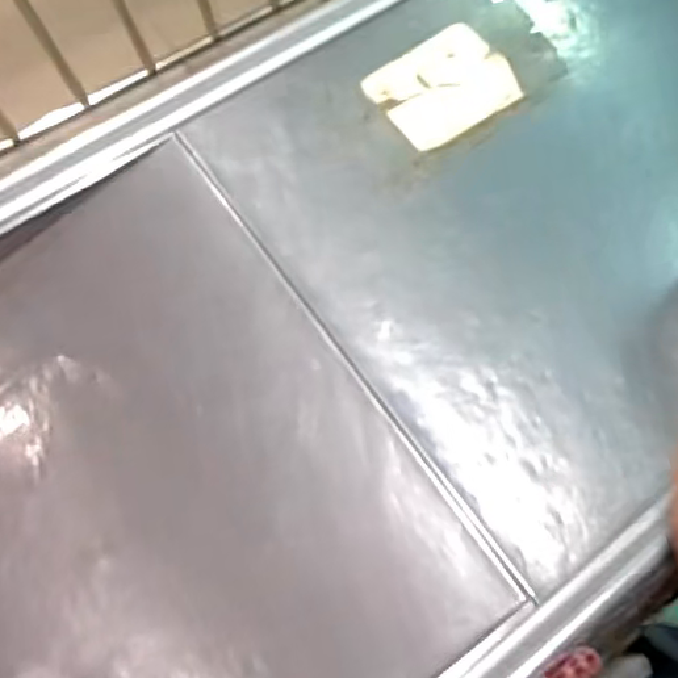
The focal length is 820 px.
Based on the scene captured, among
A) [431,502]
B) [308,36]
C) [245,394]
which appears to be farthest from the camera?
[308,36]

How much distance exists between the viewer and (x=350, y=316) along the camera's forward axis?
0.616 meters

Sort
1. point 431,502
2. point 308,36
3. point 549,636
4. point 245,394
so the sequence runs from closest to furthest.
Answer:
point 549,636 → point 431,502 → point 245,394 → point 308,36

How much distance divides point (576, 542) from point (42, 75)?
4.509ft

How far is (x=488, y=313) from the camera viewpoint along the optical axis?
607mm

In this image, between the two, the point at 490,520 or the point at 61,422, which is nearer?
the point at 490,520

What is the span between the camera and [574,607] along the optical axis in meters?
0.520

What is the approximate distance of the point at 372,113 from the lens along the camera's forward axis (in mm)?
683

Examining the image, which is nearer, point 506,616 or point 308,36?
point 506,616

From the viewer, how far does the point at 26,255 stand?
0.705m

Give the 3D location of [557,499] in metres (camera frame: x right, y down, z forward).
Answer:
(0.149, 0.107, 0.553)

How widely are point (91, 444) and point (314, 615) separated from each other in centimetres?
21.4

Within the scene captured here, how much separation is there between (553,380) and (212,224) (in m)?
0.295

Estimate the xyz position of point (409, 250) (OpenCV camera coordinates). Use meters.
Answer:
(0.056, -0.070, 0.633)

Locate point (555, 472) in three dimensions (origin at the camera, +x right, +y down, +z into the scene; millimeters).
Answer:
(149, 90, 560)

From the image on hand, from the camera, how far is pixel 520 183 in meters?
0.643

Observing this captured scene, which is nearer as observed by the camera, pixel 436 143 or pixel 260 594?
pixel 260 594

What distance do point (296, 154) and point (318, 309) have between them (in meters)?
0.142

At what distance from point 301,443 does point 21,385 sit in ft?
0.771

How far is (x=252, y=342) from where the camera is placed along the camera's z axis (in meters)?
0.632

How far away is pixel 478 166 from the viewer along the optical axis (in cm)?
65.2

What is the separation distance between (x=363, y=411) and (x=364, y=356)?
0.132ft

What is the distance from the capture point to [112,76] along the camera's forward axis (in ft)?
5.336
